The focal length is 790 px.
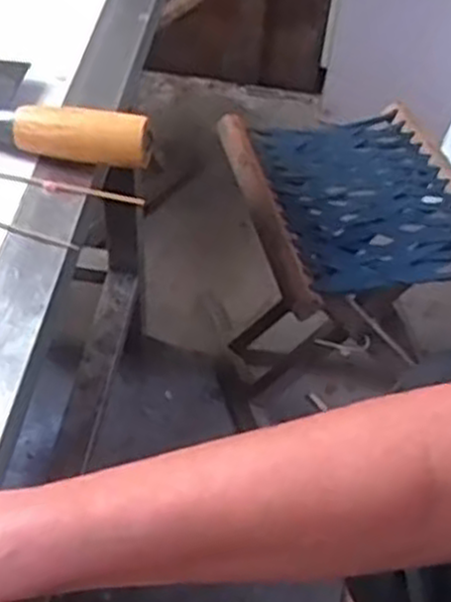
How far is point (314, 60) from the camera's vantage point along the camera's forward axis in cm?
152.5

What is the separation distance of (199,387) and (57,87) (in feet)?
1.812

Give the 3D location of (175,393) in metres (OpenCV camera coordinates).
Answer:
(-0.066, 0.125, 1.049)

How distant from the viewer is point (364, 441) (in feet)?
1.002

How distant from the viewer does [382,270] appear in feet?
2.731

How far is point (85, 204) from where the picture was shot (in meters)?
0.497

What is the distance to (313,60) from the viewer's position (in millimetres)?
1522

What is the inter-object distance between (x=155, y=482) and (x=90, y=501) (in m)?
0.026

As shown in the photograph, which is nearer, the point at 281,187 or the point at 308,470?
the point at 308,470

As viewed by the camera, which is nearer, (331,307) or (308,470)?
(308,470)

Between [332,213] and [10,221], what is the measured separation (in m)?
0.463

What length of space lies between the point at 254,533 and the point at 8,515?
0.094 meters

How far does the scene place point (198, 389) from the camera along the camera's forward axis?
105.8cm

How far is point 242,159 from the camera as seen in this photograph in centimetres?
91.7

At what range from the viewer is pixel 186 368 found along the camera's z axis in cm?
107.8

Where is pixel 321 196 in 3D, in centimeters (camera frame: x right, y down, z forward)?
(10.6, -11.0, 89.0)

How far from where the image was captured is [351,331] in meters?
0.926

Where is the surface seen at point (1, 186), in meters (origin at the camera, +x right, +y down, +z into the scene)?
(-0.137, -0.067, 0.501)

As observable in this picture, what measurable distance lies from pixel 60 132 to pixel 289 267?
0.340m

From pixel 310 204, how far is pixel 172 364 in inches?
12.58
